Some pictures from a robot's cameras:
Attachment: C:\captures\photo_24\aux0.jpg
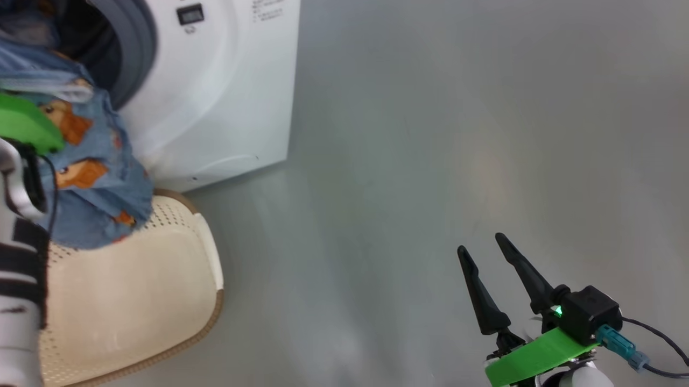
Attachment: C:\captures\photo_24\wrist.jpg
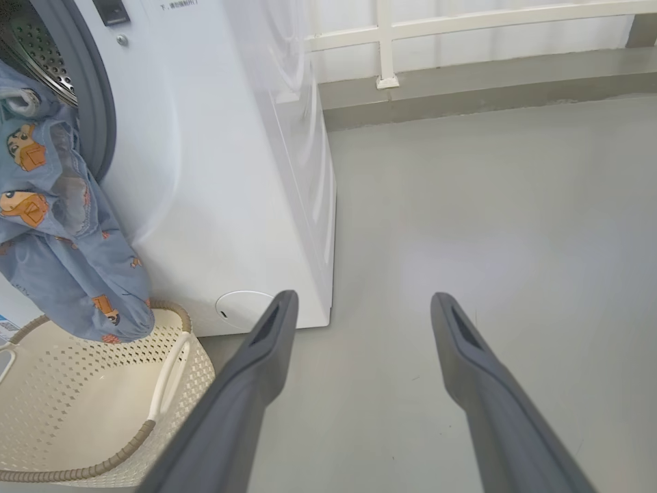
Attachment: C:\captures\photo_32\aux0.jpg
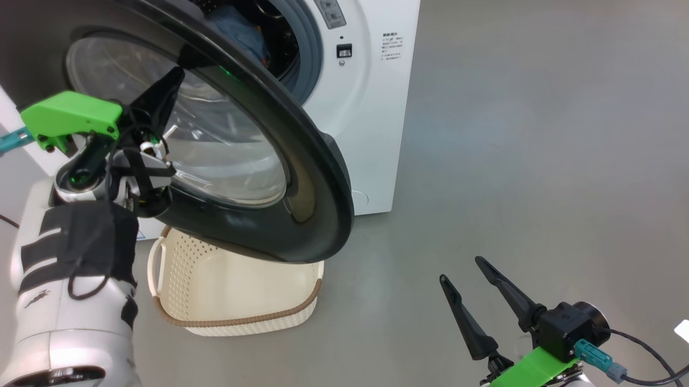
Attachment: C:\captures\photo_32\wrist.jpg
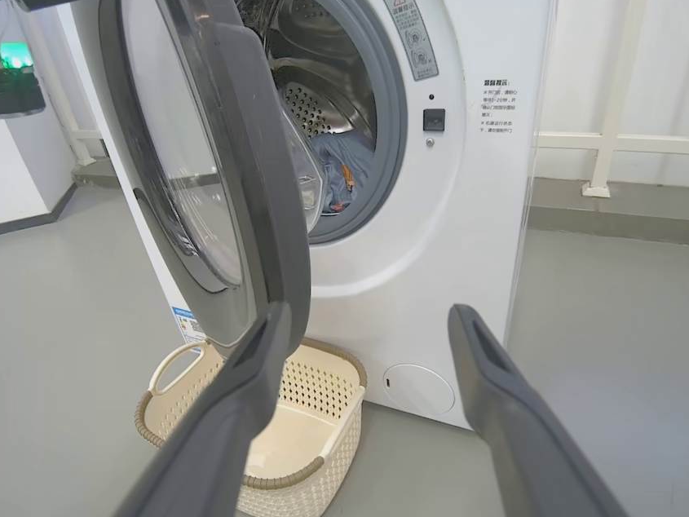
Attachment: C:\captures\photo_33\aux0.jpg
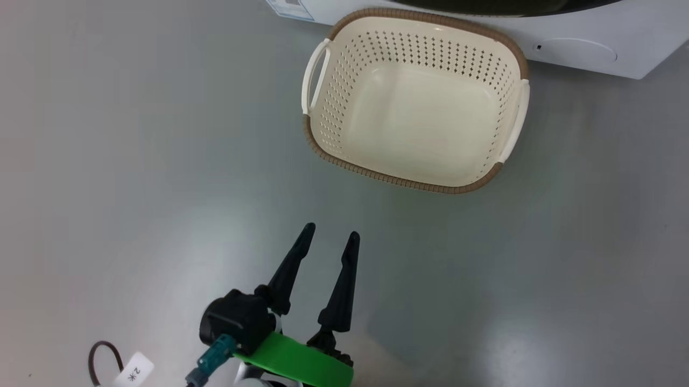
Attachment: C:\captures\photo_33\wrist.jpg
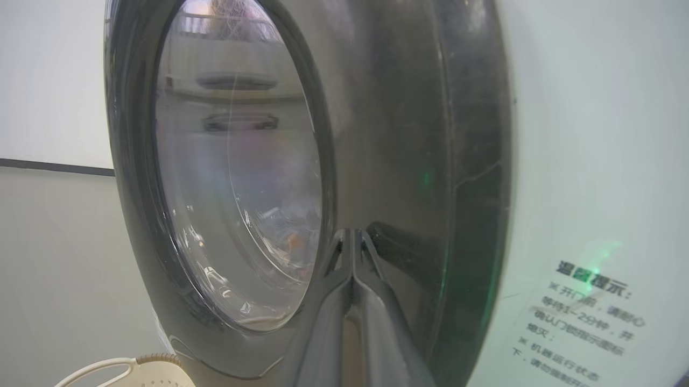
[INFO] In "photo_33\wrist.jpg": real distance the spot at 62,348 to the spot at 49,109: 101.5 centimetres.
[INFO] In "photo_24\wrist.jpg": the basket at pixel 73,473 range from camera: 31.4 centimetres.
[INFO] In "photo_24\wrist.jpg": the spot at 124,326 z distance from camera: 41.1 centimetres.
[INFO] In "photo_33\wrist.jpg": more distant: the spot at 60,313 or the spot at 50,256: The spot at 50,256.
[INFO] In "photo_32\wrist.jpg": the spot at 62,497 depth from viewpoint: 54.1 centimetres.
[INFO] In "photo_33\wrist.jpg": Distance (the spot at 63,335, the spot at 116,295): 12.3 centimetres.
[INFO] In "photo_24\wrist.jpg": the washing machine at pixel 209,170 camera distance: 32.0 centimetres.
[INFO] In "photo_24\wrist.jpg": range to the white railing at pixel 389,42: 85.3 centimetres.
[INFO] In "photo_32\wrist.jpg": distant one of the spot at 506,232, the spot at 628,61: The spot at 628,61.
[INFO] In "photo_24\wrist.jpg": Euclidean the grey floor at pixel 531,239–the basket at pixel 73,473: 68.0 centimetres.
